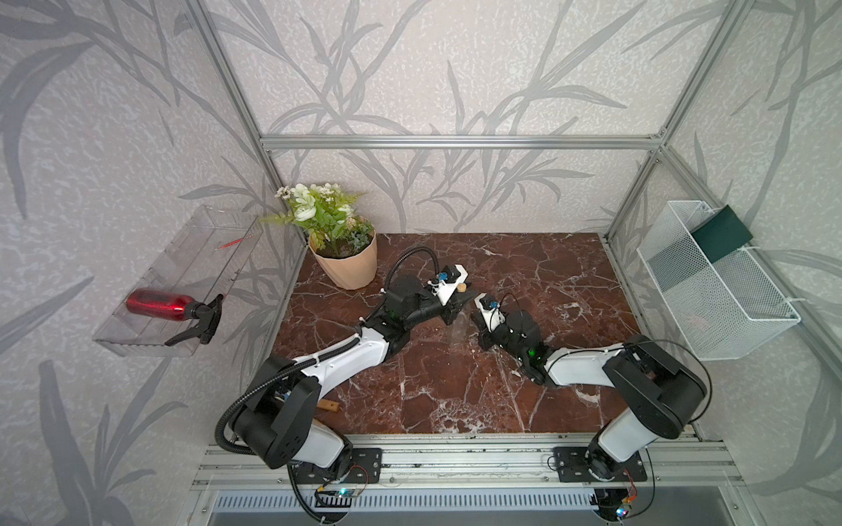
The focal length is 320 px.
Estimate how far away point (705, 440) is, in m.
0.83
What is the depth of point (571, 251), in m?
1.19
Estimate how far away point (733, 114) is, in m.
0.76
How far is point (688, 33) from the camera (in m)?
0.77
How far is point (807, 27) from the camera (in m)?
0.60
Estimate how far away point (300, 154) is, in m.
1.01
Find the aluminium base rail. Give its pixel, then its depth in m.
(671, 467), 0.756 m
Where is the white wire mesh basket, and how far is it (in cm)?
(723, 311), 63.3 cm
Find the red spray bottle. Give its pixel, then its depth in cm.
(162, 304), 56.0 cm
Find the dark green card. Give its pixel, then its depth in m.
(723, 233), 0.744 m
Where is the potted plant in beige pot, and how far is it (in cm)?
(342, 242), 98.5 cm
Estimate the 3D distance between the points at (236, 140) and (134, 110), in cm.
29.3
